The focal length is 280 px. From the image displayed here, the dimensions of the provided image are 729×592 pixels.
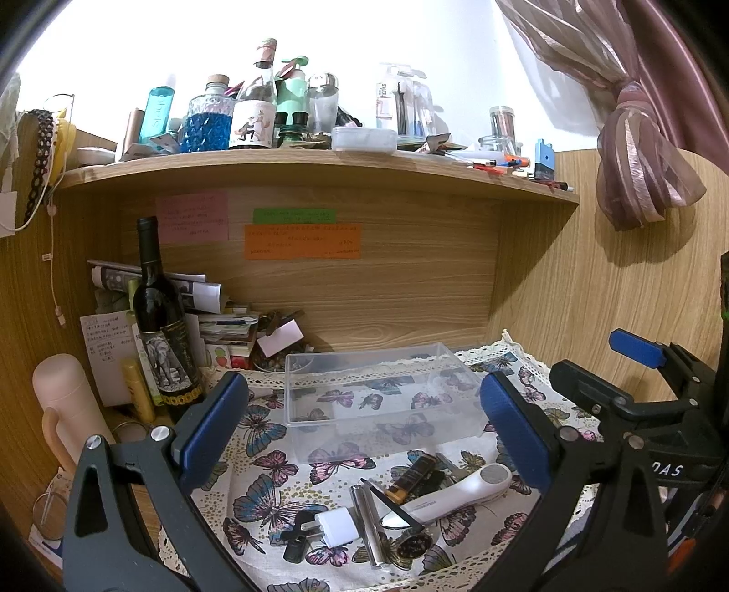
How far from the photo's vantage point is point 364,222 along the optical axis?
494 millimetres

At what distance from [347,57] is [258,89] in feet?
0.980

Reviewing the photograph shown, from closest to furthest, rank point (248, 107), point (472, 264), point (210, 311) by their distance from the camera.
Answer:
point (248, 107) < point (210, 311) < point (472, 264)

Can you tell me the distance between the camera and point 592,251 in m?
0.336

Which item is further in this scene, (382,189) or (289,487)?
(382,189)

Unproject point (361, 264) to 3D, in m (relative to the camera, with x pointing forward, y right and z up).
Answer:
(0.515, -0.006, 0.055)

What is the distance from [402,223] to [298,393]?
35.2 cm

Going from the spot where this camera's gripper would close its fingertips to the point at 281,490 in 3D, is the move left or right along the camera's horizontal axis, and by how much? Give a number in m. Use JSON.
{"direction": "left", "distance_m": 0.090}

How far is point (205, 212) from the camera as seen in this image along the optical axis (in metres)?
0.412

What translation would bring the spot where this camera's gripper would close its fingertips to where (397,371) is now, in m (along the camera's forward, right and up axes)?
(0.361, 0.061, -0.105)

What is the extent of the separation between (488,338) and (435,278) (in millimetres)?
212

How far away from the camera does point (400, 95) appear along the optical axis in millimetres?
397

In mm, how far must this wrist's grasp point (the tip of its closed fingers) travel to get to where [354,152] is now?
212

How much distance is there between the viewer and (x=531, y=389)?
43.0 centimetres

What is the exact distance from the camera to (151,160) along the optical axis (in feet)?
0.643

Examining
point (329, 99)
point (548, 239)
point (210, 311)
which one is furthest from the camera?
point (548, 239)

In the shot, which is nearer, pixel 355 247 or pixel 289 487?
pixel 289 487

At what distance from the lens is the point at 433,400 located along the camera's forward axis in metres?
0.419

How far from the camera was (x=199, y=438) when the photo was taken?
6.5 centimetres

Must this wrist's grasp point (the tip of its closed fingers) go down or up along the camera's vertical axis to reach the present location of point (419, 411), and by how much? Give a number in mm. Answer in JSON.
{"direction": "down", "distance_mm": 97}

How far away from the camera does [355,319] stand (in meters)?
0.542

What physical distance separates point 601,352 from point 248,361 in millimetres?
562

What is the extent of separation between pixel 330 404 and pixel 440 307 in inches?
12.37

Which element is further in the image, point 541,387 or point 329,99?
point 541,387

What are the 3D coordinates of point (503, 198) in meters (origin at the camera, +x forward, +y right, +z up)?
(0.493, 0.280, 0.192)

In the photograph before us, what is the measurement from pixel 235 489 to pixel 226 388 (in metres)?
0.241

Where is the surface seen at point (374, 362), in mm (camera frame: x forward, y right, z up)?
(459, 17, -115)
